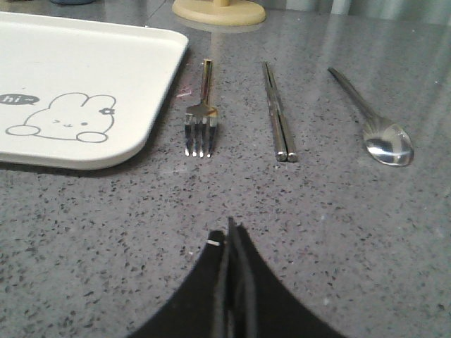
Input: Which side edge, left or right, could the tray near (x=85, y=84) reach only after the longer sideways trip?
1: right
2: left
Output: 1
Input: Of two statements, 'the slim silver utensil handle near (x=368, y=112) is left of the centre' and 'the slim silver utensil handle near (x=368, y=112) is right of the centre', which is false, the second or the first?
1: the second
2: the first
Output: 2
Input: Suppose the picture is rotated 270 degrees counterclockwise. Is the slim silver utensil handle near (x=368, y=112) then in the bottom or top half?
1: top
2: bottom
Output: 2
